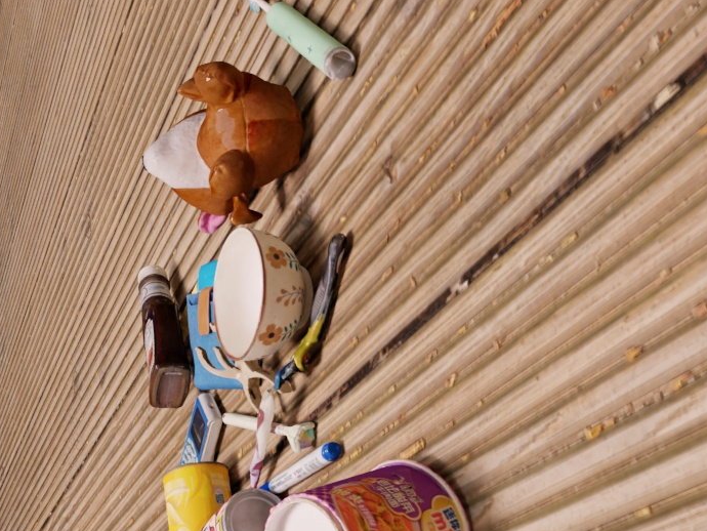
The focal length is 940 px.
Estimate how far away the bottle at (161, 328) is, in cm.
106.9
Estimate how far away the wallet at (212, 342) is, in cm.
94.8
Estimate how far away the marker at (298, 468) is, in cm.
80.5
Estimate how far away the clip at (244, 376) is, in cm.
85.2
